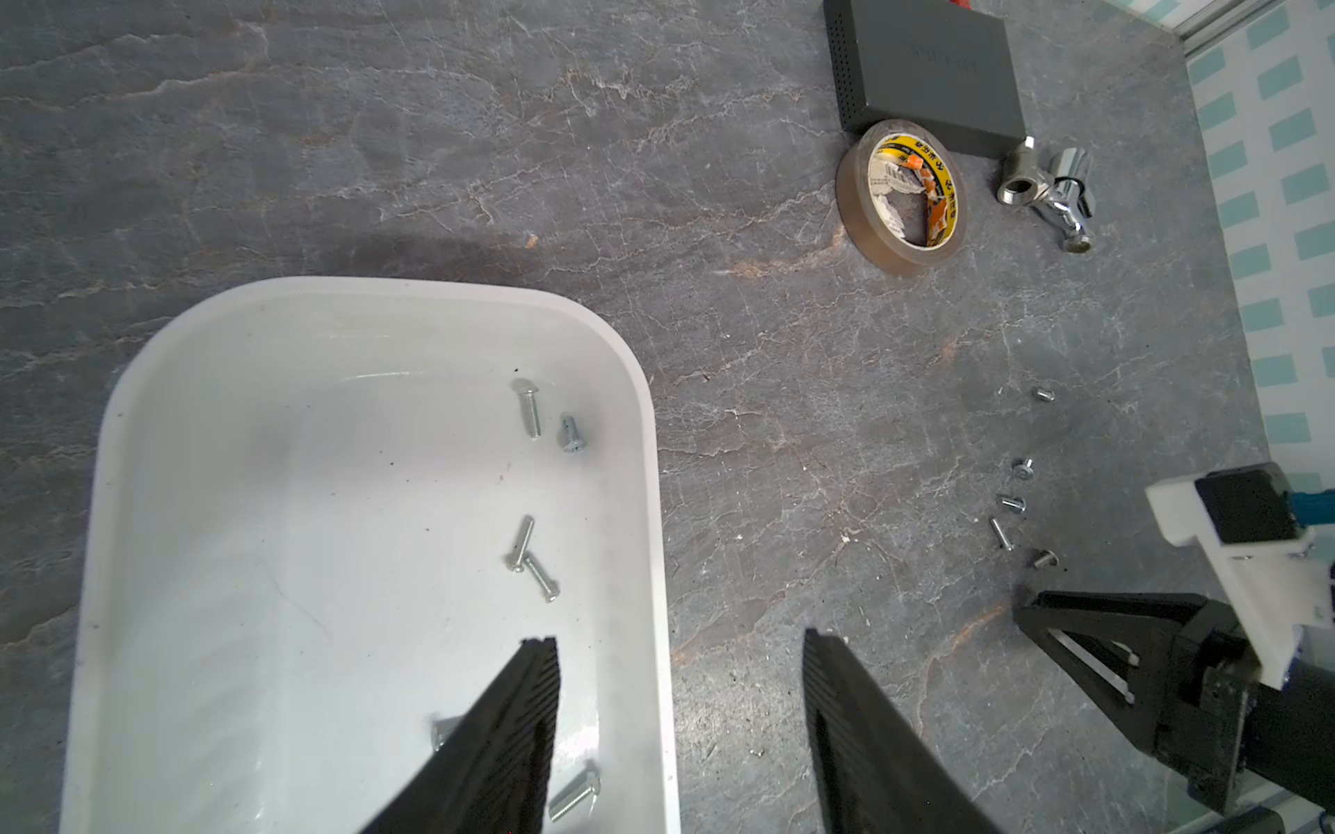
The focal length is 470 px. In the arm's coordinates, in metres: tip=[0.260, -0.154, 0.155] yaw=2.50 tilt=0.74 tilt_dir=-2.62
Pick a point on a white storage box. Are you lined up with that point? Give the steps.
White storage box: pixel (288, 506)
Where the gripper would land if it went straight down: (574, 577)
Offset right in the picture ≈ -0.118 m
Offset up in the picture ≈ 0.032 m
Picture right, in the arm's axes = (cos(yaw), sin(yaw)) = (cos(2.50), sin(2.50)) = (-0.801, 0.598)
Picture up, in the arm's axes = (-sin(yaw), cos(yaw)) = (-0.598, -0.801)
Move = offset right × picture right + offset up × picture up = -0.118 × (-0.801, 0.598) + 0.032 × (-0.598, -0.801) = (0.075, -0.096) m
New position = tip + move = (0.260, -0.154) + (0.075, -0.096) = (0.335, -0.250) m
Length of the move = √(0.075² + (-0.096)²) = 0.122 m
Lined up (within 0.02 m)? 0.122 ≥ 0.02, so no
